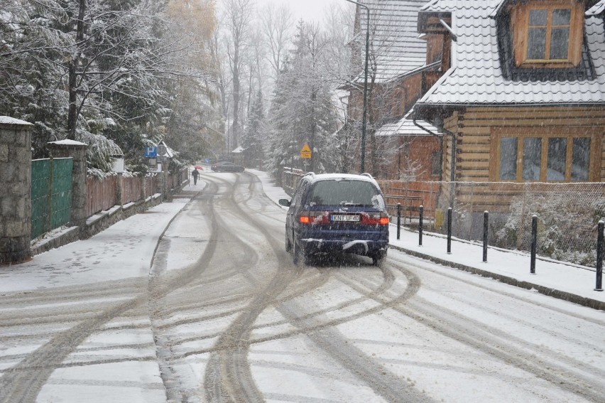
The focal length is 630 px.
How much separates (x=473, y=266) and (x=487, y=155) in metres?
9.88

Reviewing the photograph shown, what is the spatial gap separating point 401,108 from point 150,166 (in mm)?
14618

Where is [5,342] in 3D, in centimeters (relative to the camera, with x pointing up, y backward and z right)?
(-137, -617, -290)

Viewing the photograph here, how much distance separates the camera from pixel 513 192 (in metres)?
20.3

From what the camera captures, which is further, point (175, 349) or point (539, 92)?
point (539, 92)

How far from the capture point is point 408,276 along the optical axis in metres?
11.1

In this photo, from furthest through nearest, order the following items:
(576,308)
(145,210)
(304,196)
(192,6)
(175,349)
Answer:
(192,6) → (145,210) → (304,196) → (576,308) → (175,349)

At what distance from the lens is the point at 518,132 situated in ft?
68.0

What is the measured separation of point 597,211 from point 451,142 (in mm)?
7973

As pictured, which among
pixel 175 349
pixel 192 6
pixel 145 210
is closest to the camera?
pixel 175 349

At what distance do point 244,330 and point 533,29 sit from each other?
1700 cm

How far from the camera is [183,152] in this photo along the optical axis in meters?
44.8

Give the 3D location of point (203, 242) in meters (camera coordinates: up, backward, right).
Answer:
(-1.08, -16.61, -2.60)

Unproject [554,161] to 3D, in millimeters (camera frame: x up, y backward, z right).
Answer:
(1302, -20703, 8243)

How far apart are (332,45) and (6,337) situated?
37.1 m

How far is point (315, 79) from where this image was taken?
39438 mm

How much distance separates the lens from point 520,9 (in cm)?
2022

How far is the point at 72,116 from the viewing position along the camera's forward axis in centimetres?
1695

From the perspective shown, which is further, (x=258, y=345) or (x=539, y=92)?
(x=539, y=92)

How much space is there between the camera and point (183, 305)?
8.32 metres

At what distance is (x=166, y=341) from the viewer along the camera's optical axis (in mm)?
6473

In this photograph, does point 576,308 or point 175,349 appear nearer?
point 175,349

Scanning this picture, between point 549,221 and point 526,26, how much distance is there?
767 cm
